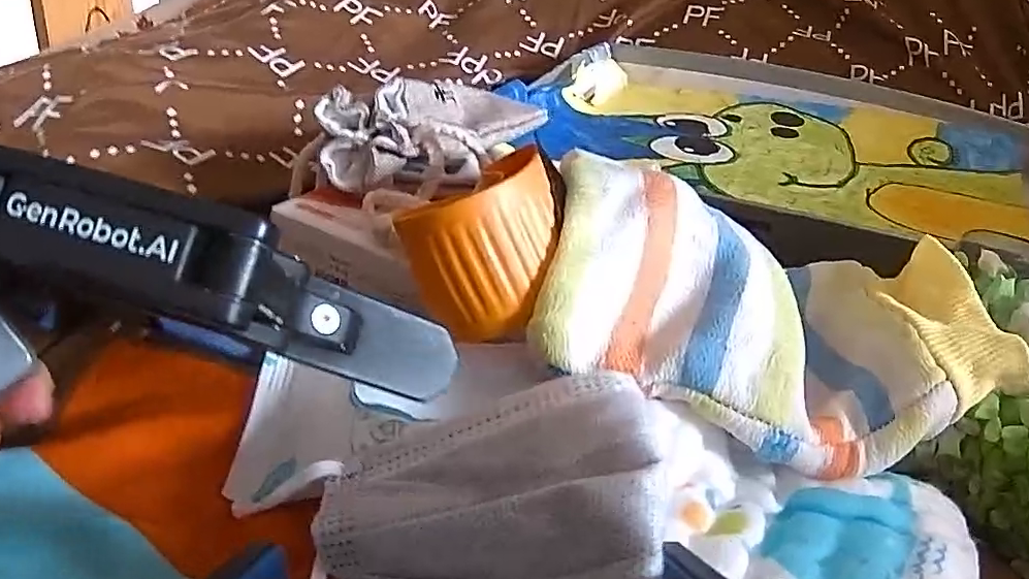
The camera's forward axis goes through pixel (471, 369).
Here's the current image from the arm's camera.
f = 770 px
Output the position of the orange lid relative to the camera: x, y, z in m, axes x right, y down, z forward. (0.004, -0.032, 0.207)
